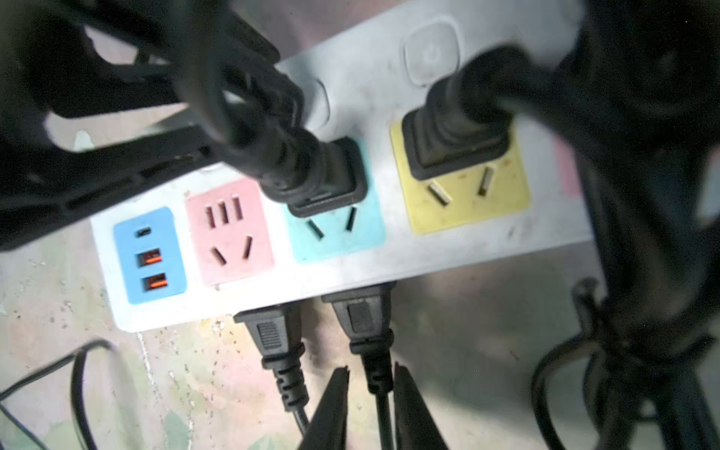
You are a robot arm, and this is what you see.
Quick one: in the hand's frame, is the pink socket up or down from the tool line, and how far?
up 44 millimetres

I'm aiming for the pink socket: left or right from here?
left

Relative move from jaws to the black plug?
left 1 millimetre; up 21 millimetres; forward 7 millimetres

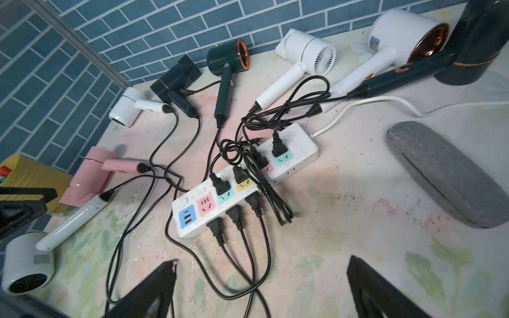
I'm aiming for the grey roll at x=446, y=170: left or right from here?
right

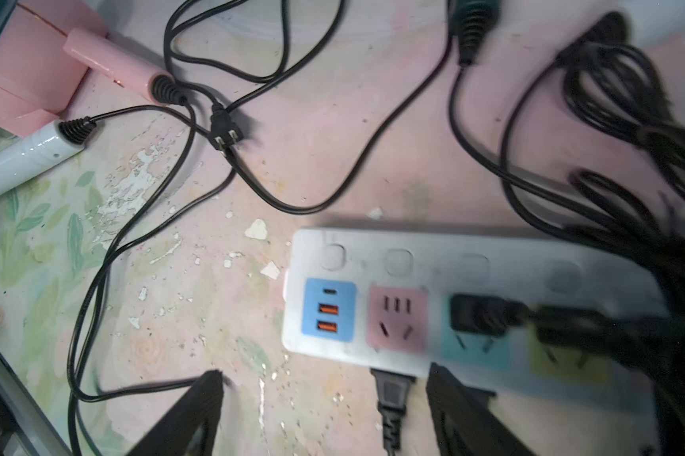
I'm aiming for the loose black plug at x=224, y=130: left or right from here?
left

